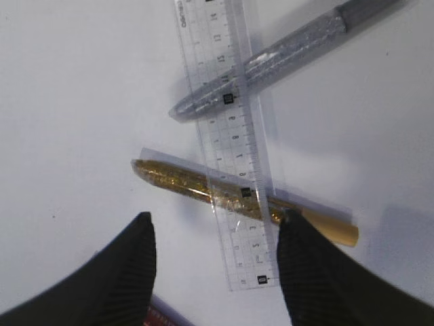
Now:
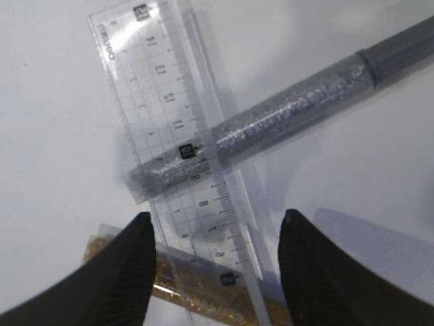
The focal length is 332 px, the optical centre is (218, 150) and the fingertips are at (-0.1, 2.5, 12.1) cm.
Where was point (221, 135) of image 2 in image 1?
[249, 66]
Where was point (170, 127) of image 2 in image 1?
[215, 60]
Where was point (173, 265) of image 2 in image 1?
[209, 180]
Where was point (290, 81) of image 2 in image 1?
[295, 26]
